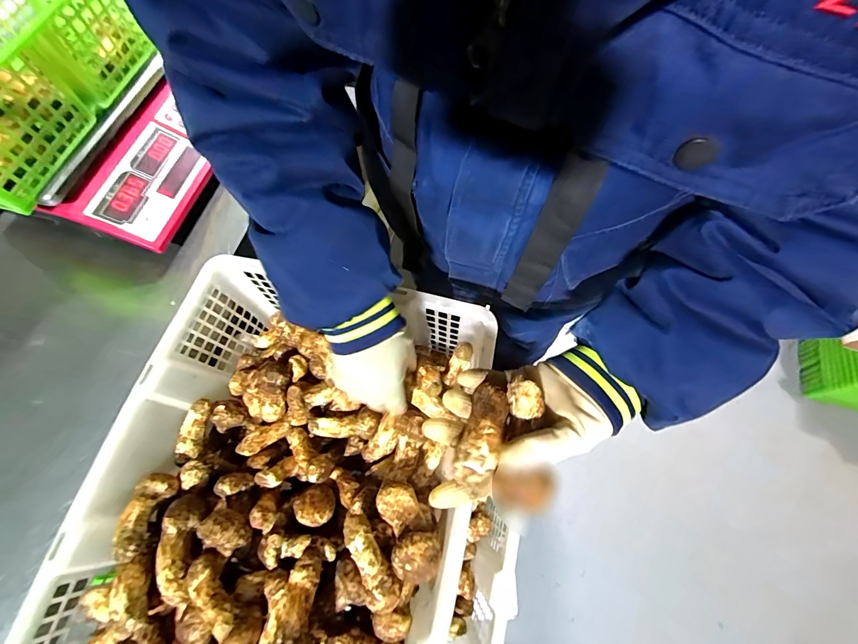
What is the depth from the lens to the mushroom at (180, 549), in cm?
36.7
